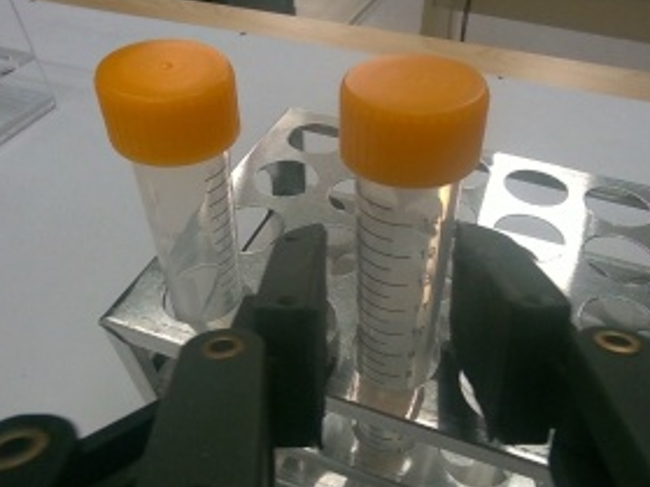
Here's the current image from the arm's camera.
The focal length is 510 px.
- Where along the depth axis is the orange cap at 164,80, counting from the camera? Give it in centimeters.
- About 7.5cm.
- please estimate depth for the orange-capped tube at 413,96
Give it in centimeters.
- Looks like 6.7cm.
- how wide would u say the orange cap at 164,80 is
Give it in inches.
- Best guess: 0.8in.
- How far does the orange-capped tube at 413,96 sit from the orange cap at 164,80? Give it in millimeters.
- Roughly 37mm in a straight line.
